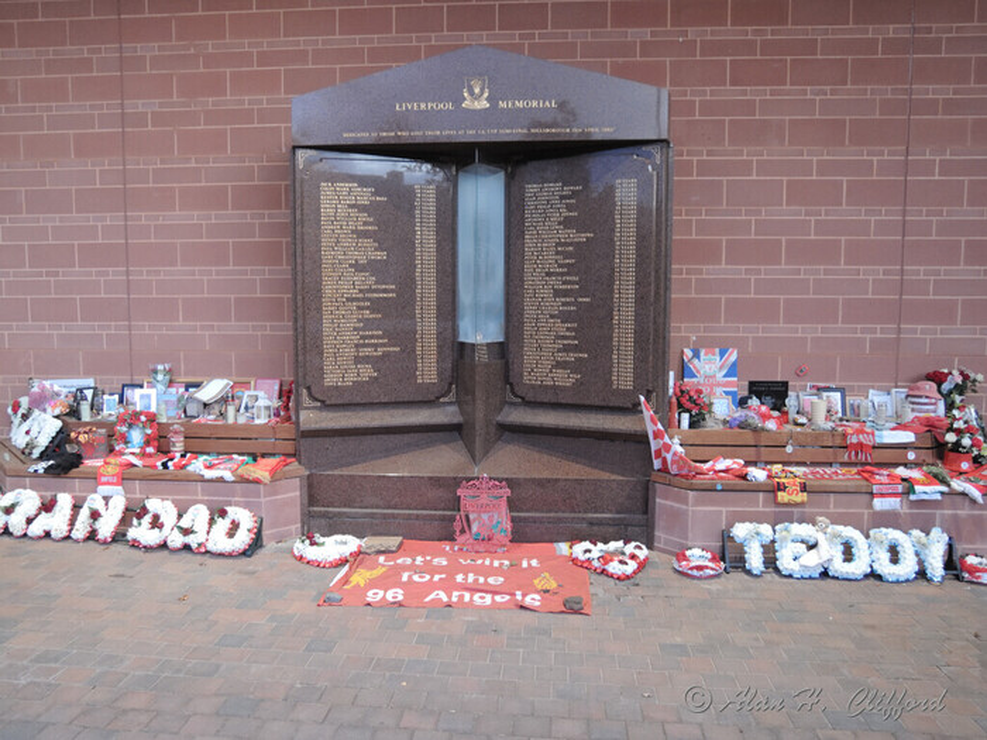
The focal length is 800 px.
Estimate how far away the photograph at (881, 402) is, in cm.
596.7
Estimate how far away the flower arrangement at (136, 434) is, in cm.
606.2
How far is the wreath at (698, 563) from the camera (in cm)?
496.4
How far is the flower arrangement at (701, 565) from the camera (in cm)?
496.4
